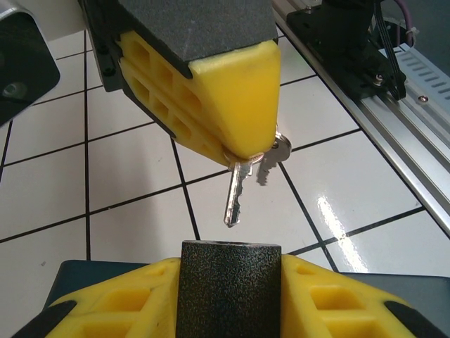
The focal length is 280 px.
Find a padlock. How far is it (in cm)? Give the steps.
Pixel: (228, 292)
Opposite edges: (178, 289), (280, 289)
Span in pixels = 280 - 178 = 102 px
Physical span: about 3.1 cm
Depth = focal length * physical span / span in pixels = 280 * 3.1 / 102 = 8.5 cm
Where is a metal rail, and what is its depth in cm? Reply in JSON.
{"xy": [394, 120], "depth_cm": 30.2}
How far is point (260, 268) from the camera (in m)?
0.086
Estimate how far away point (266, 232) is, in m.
0.247
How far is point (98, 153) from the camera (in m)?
0.319
